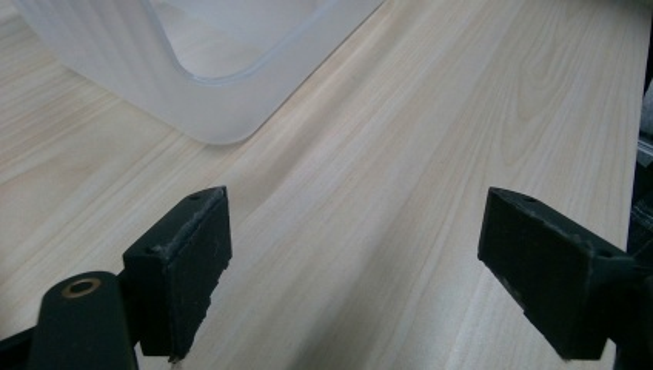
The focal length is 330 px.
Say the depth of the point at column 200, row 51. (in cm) 21.0 centimetres
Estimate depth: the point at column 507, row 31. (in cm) 26.8 centimetres
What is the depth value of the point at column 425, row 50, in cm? 24.1 centimetres
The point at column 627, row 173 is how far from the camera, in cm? 19.7 centimetres
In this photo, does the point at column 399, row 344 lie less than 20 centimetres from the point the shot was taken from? yes
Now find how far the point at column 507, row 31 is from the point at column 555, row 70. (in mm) 50 millimetres
